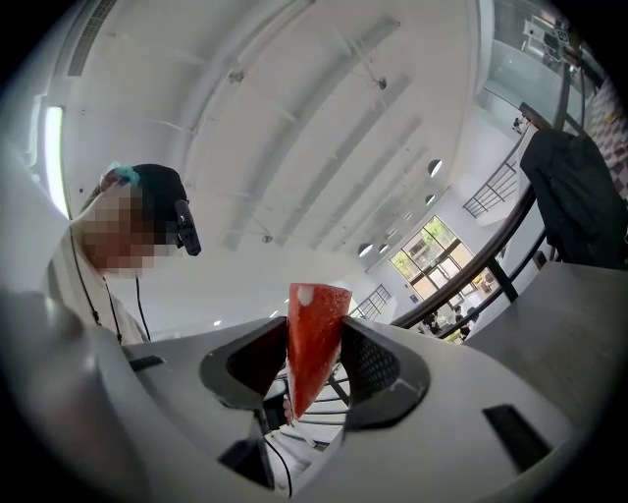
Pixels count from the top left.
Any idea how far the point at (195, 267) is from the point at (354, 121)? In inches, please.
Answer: 165.5 inches
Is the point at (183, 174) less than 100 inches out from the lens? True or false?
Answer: true
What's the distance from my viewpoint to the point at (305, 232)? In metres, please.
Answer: 4.389 metres
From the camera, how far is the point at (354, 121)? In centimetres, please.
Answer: 241.6 centimetres
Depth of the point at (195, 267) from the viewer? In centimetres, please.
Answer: 232.8 centimetres
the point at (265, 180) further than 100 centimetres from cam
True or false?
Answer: true
